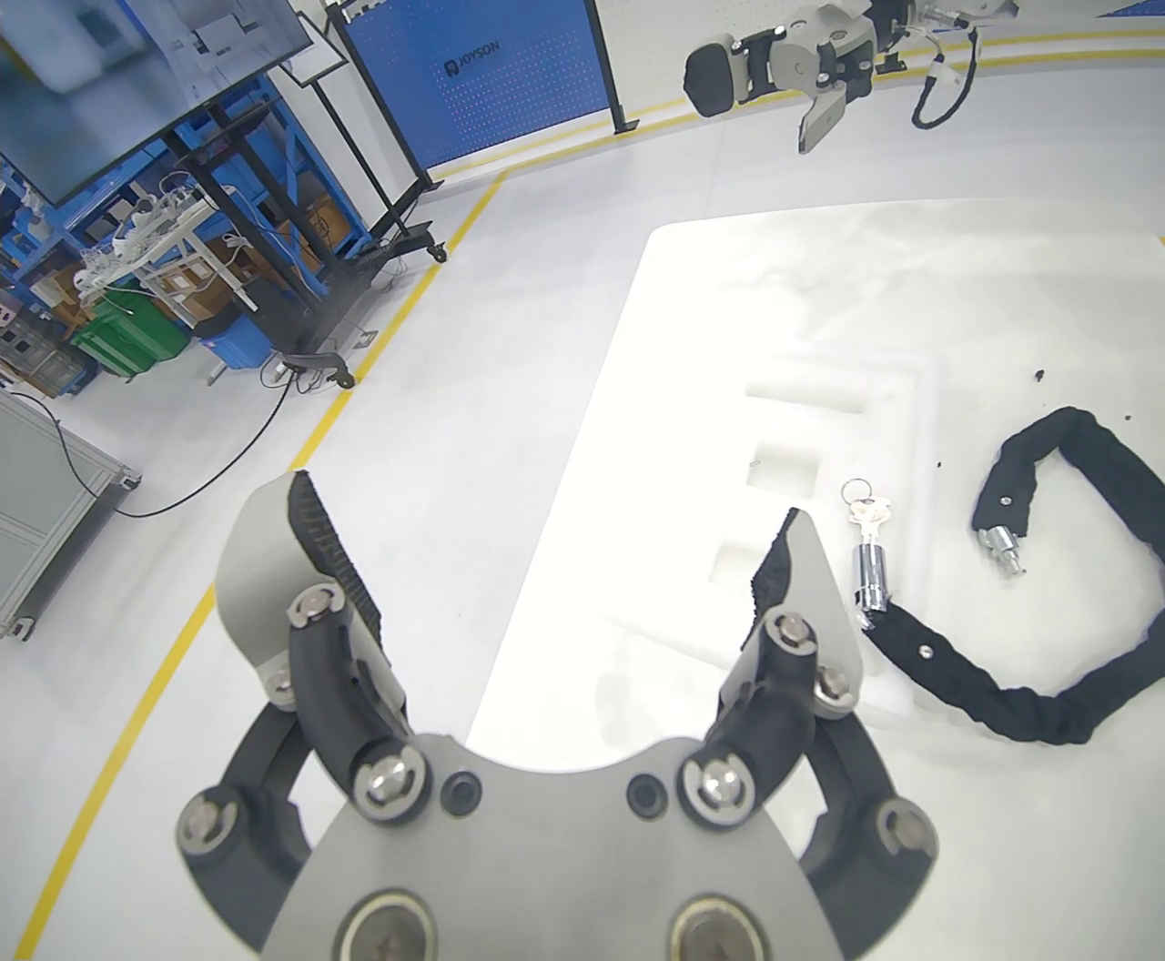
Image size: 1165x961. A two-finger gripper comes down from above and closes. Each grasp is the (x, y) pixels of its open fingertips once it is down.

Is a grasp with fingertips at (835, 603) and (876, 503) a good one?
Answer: No

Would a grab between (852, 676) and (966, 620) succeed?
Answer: Yes

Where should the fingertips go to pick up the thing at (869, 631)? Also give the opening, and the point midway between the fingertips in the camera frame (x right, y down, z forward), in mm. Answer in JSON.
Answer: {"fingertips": [[846, 642], [924, 609]], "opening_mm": 52, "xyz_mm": [201, 85, 258]}

